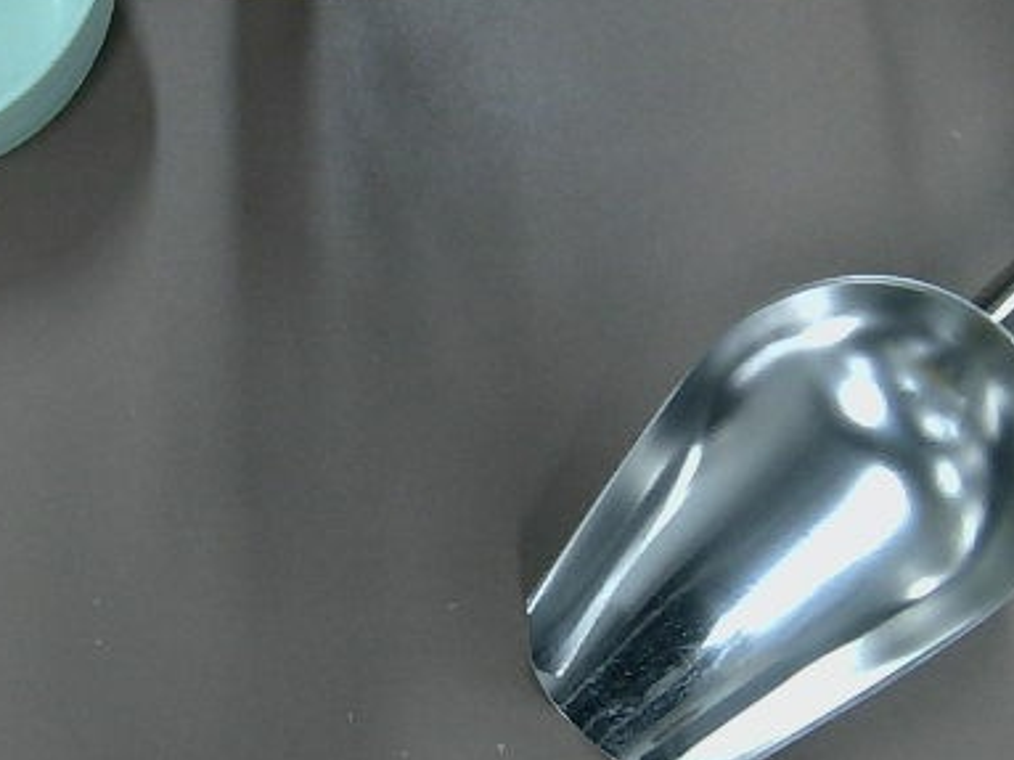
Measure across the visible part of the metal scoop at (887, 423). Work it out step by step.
Actual size ~ 9.6 cm
Edge pixels: (801, 289), (1004, 605)
Apparent size = sqrt((1004 - 801)**2 + (605 - 289)**2) = 376 px
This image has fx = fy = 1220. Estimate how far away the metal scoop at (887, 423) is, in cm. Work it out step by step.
Distance = focal length * actual size / apparent size = 1220 * 9.6 / 376 = 31.1 cm
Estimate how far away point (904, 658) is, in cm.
31.9
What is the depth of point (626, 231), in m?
0.367
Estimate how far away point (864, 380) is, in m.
0.326
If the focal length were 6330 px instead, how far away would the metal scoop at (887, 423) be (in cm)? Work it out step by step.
Distance = focal length * actual size / apparent size = 6330 * 9.6 / 376 = 161.6 cm
